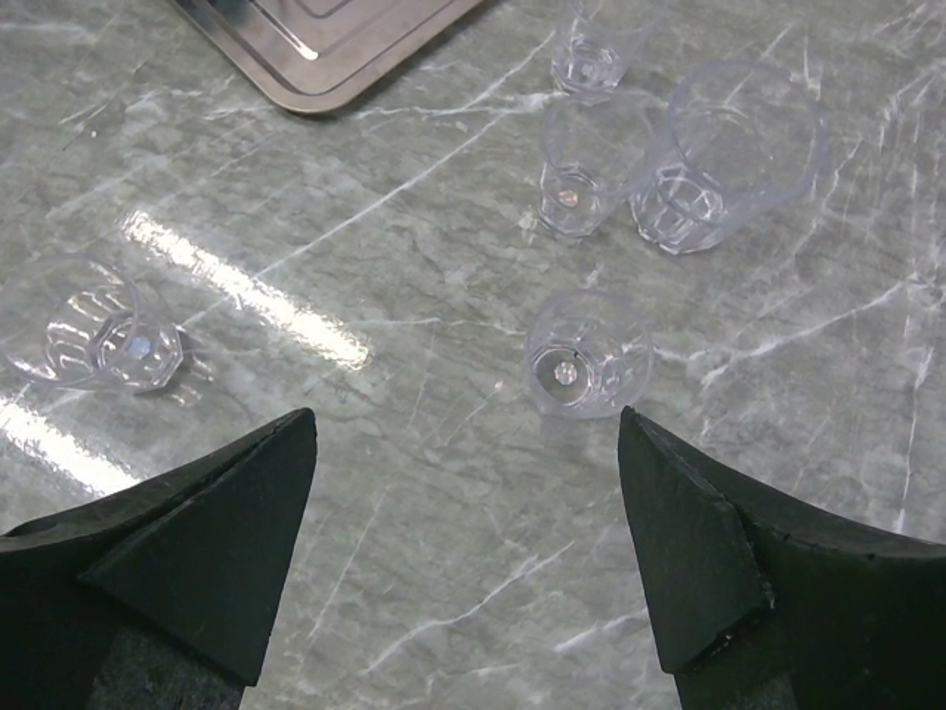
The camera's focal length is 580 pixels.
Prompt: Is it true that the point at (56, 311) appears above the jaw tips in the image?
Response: yes

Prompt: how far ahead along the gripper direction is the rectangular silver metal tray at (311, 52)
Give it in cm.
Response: 31.9cm

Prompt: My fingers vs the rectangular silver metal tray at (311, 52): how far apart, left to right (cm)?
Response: 11.3cm left

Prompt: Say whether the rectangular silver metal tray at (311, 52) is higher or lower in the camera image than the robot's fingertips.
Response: higher

